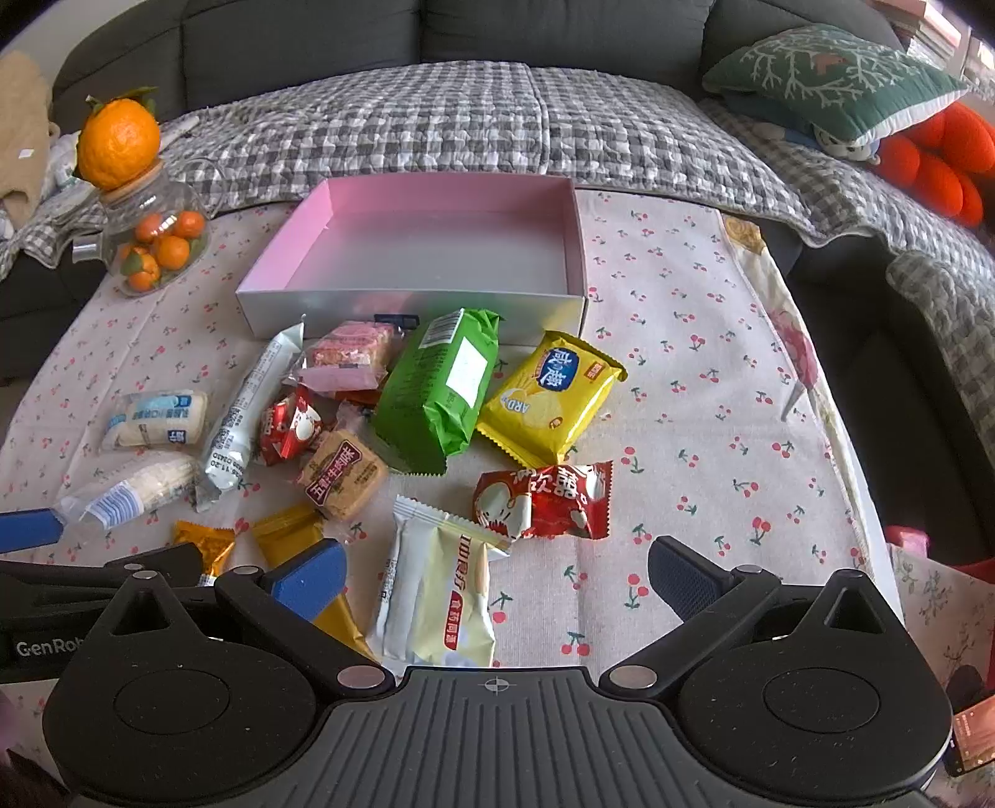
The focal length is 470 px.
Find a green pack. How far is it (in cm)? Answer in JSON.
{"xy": [426, 413], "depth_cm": 22.2}
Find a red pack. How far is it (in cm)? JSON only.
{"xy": [554, 500], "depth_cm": 21.9}
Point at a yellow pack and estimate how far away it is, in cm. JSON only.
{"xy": [547, 402], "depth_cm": 25.8}
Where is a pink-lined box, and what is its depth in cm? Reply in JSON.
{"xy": [423, 245], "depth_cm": 39.0}
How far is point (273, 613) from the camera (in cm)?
7.1
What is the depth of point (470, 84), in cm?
57.2
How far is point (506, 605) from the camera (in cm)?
21.2
